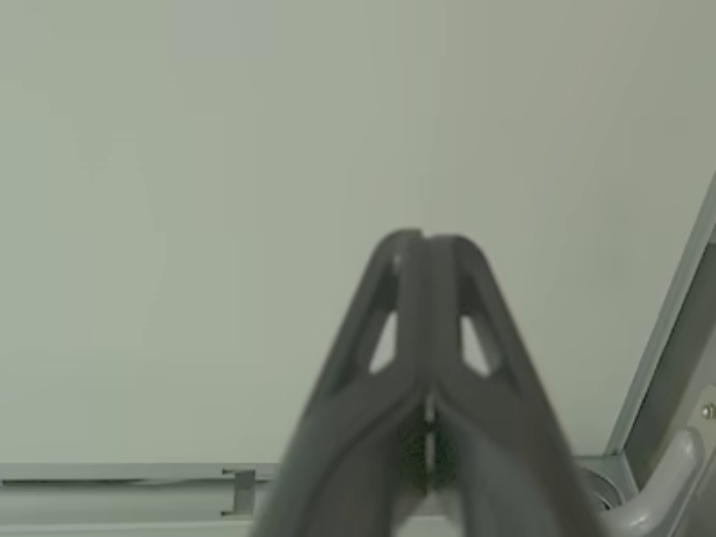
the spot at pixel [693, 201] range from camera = 795 millimetres
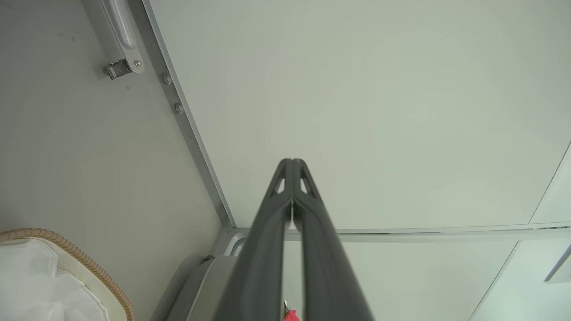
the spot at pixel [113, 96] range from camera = 521 millimetres
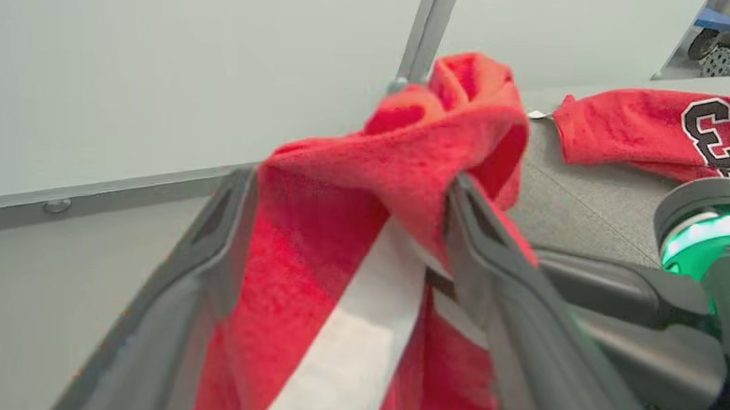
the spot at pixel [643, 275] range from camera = 151 millimetres
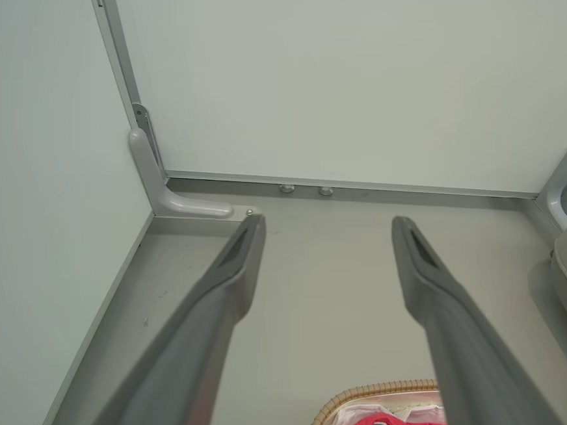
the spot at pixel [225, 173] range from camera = 751 millimetres
